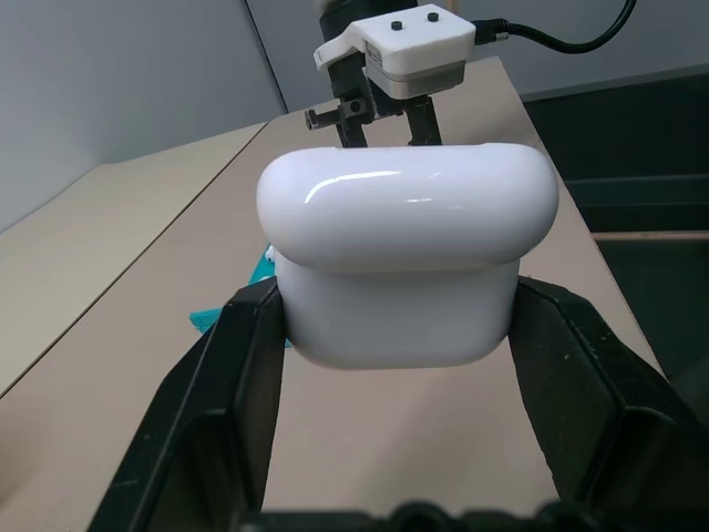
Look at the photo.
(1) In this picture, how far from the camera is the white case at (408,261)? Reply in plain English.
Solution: Roughly 72 millimetres.
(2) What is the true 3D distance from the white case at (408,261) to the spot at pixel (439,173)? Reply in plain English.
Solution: They're about 15 millimetres apart.
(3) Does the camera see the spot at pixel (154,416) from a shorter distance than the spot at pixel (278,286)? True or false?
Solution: true
